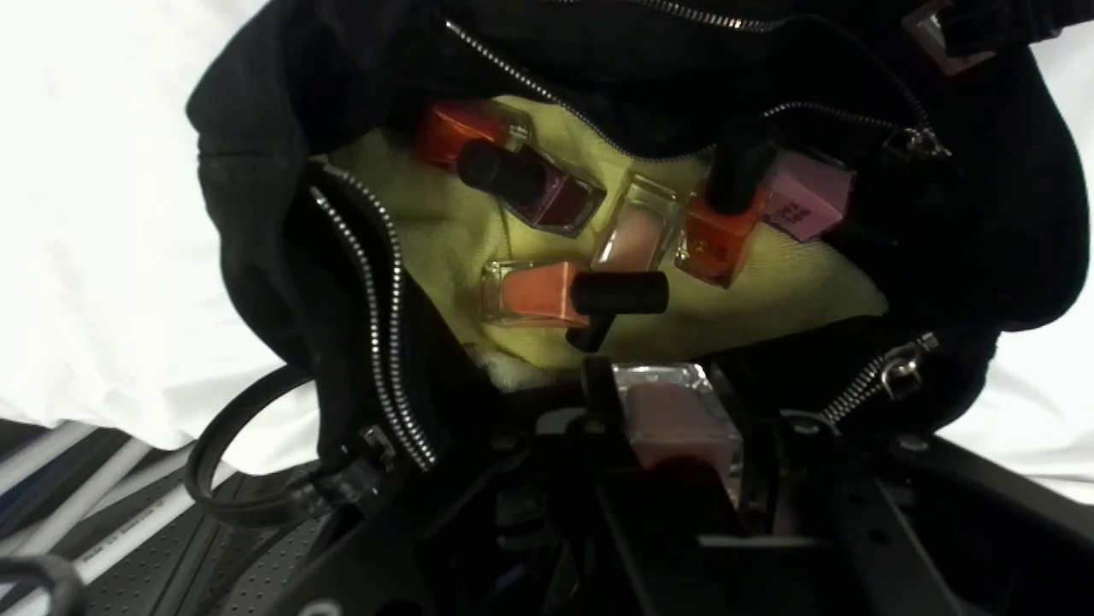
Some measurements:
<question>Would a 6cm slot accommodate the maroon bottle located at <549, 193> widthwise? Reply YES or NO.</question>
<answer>YES</answer>
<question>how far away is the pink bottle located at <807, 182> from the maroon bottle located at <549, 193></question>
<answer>approximately 10.3cm</answer>
